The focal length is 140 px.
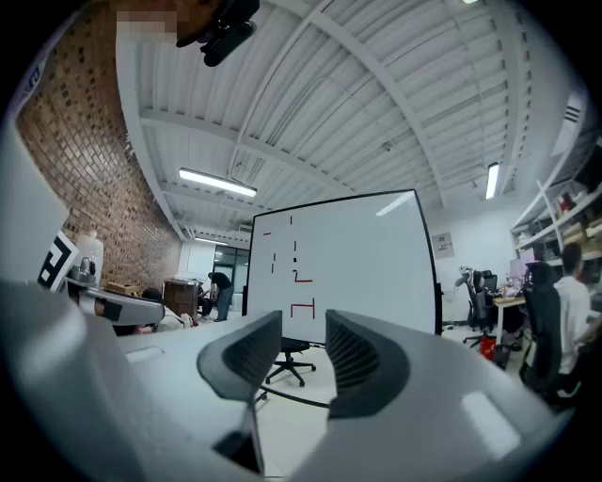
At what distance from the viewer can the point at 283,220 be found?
102.2 cm

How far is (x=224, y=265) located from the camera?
4.084m

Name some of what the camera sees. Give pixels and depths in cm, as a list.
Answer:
- board [357, 253]: 76.4 cm

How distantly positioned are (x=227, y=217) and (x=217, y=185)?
7.305ft

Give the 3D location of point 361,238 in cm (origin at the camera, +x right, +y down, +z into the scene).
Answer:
(34.5, -0.9, 78.0)

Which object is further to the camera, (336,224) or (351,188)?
(351,188)

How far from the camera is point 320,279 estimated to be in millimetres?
805

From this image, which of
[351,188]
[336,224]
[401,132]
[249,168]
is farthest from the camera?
[351,188]

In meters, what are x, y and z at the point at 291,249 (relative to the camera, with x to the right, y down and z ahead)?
(-0.069, 0.064, 0.930)

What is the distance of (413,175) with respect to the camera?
83.28 inches

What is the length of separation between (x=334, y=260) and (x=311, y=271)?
0.494 feet

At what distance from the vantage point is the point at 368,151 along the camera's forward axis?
1.778m

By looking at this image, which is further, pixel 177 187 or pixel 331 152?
pixel 177 187

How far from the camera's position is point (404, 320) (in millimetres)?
571

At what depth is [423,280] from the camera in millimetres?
590

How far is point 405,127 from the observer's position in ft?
4.258

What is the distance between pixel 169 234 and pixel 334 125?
461.4cm

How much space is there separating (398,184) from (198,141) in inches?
139.17
